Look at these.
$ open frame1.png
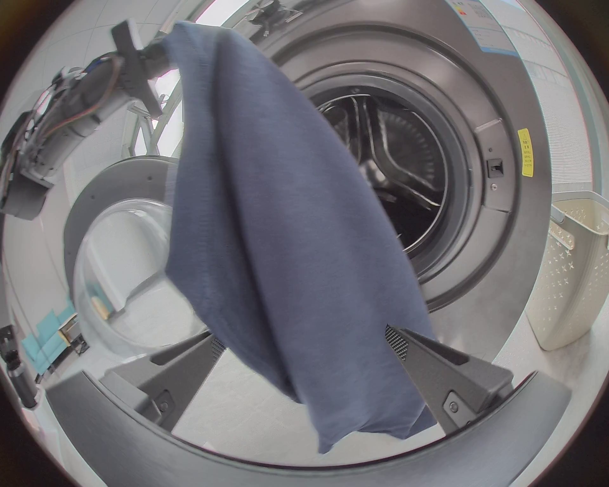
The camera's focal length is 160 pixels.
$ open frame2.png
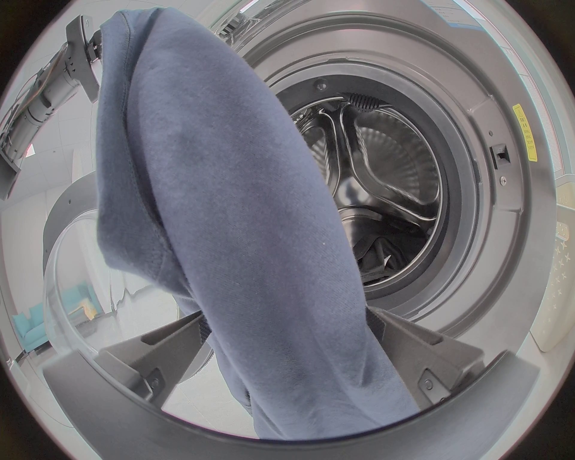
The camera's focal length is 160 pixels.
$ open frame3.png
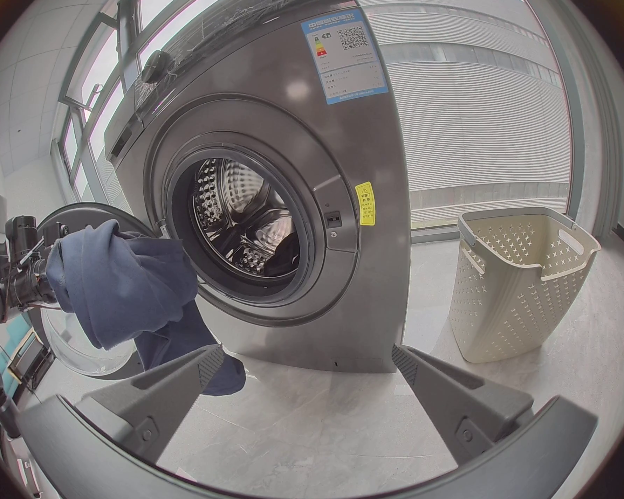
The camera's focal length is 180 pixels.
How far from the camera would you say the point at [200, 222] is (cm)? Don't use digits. forty-one centimetres
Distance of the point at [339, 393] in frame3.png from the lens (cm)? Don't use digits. forty-two centimetres
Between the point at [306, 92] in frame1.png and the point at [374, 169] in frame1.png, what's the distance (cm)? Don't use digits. thirty-one centimetres
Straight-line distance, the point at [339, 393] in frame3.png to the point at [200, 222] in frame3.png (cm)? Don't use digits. fifty-nine centimetres
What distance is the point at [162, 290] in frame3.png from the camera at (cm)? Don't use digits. fourteen centimetres
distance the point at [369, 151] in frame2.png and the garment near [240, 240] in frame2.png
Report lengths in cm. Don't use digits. forty-three centimetres
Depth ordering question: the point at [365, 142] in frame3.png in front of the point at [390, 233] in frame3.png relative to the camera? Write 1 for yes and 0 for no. 1
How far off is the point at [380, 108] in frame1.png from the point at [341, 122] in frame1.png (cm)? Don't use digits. twelve centimetres
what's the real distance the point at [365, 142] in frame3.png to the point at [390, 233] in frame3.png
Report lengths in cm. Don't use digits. twelve centimetres
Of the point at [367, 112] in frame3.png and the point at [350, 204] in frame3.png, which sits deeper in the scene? the point at [350, 204] in frame3.png
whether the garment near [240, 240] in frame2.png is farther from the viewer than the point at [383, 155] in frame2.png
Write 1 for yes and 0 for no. 0
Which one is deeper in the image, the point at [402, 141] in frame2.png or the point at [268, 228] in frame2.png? the point at [402, 141] in frame2.png
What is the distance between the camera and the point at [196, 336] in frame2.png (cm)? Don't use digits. seven centimetres
